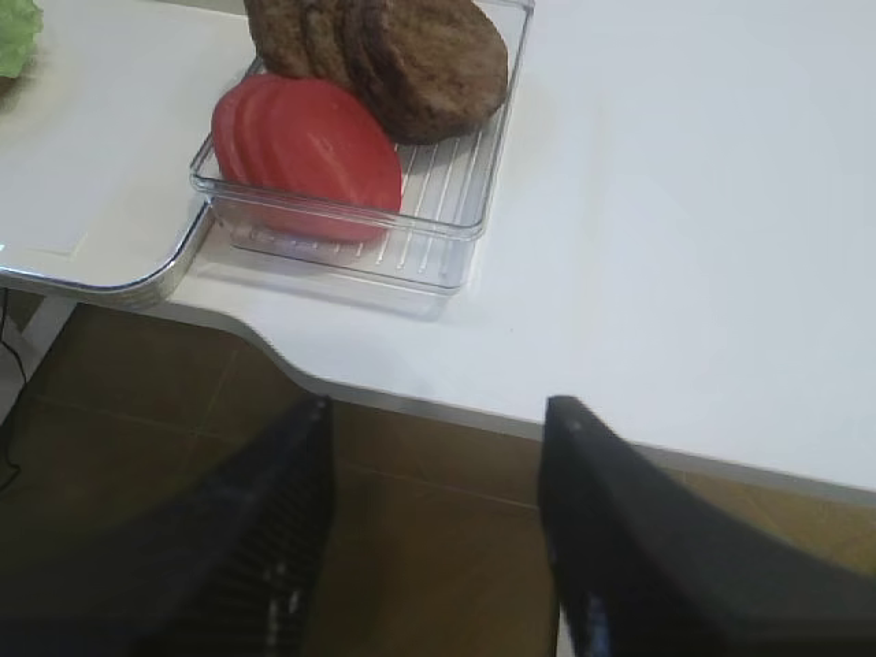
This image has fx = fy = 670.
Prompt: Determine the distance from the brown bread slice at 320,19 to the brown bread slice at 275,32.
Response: 2.6 cm

